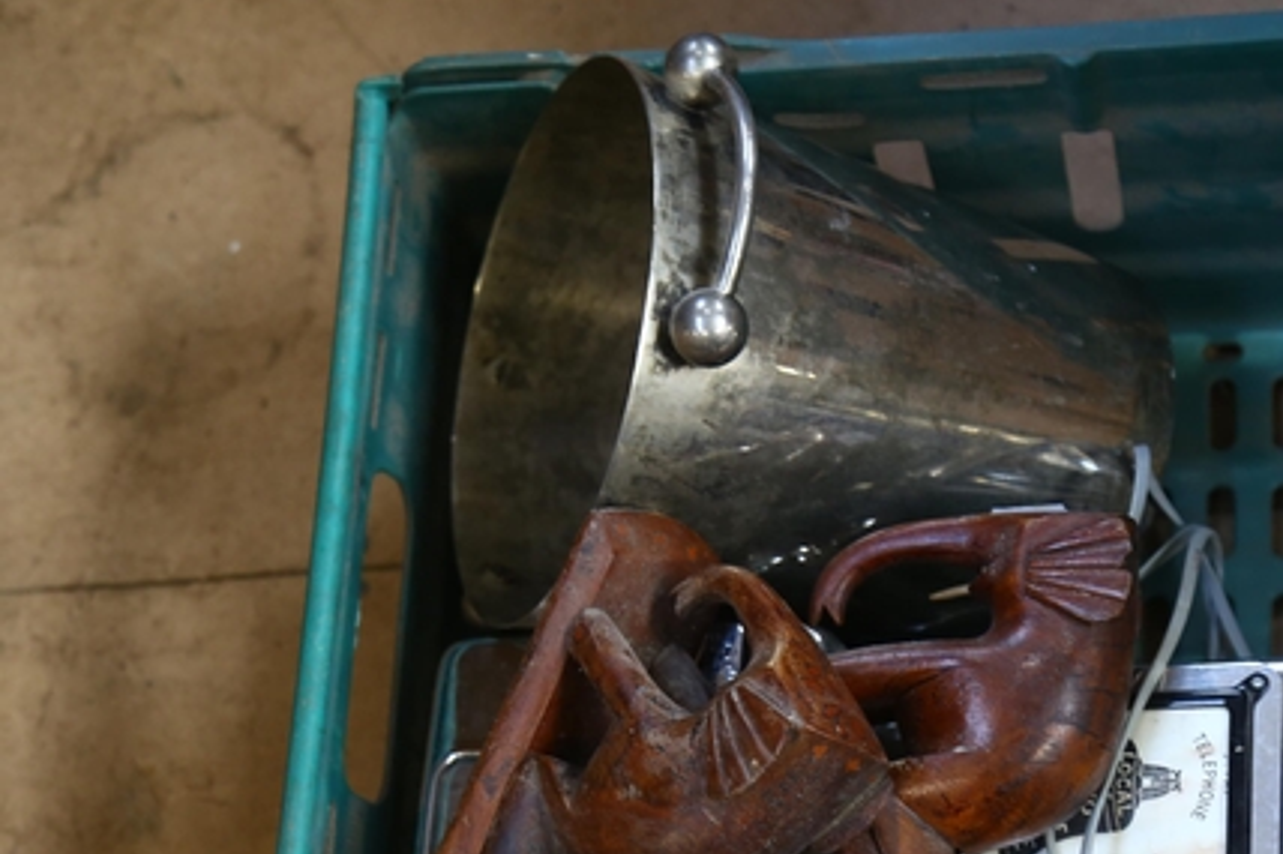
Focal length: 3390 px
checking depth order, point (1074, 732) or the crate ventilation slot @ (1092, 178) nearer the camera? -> point (1074, 732)
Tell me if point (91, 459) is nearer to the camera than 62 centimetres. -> nope
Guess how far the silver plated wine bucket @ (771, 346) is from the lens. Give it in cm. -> 102.9 centimetres
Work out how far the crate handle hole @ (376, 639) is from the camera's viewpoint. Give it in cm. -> 123.2 centimetres
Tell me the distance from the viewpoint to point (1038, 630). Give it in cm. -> 98.5 centimetres
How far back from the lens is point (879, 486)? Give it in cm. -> 105.9 centimetres
